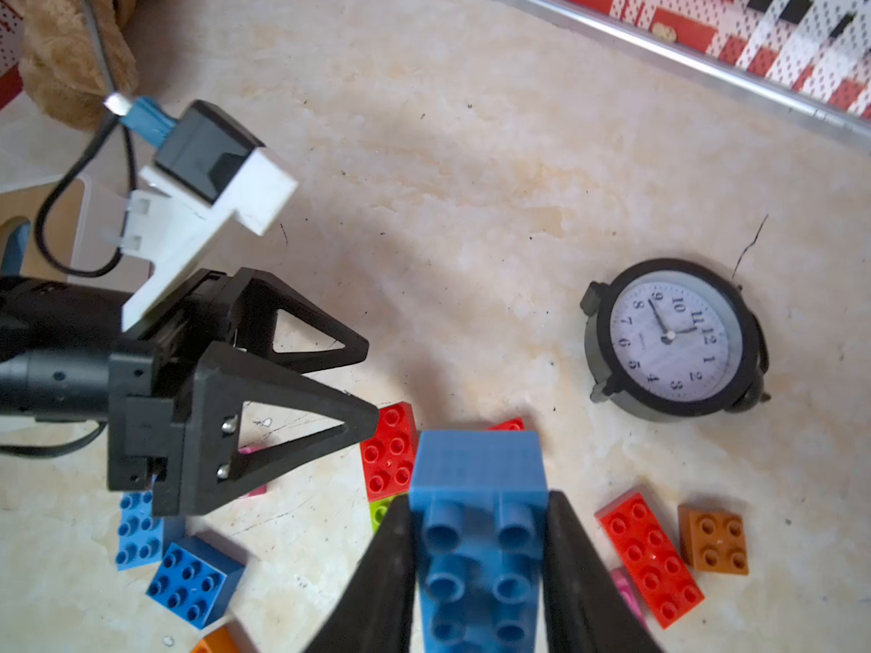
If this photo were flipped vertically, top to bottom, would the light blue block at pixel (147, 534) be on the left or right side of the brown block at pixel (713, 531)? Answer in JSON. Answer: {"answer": "left"}
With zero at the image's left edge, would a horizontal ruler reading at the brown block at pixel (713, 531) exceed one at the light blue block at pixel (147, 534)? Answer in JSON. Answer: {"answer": "yes"}
